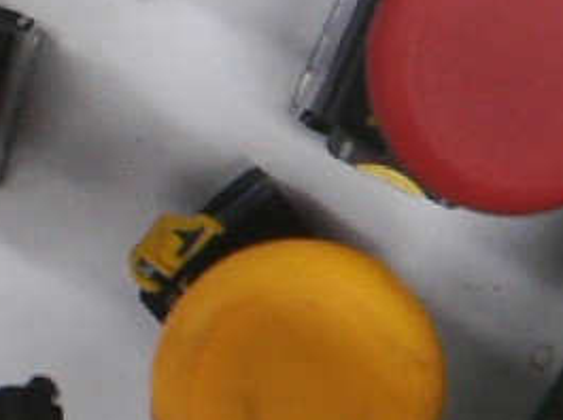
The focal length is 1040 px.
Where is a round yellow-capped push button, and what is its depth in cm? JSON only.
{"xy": [298, 387], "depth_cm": 13.2}
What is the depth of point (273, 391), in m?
0.132
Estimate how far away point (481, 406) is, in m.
0.216
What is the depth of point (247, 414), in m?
0.132
